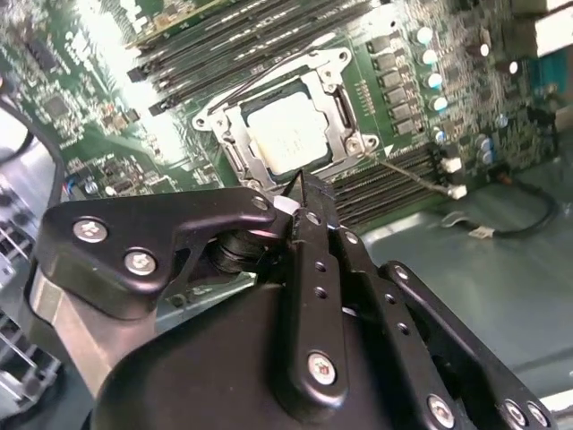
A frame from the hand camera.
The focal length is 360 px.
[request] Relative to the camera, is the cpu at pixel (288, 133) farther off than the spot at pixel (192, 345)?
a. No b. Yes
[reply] b
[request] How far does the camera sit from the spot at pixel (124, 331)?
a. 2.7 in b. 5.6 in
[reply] a
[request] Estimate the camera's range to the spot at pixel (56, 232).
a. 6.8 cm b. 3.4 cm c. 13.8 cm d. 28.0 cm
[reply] a
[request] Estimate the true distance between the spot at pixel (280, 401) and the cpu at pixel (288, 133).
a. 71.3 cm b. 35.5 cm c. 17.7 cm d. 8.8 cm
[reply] c
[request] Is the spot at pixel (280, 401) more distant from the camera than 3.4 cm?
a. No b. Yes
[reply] b
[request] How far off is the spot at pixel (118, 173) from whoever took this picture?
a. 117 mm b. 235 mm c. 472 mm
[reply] b
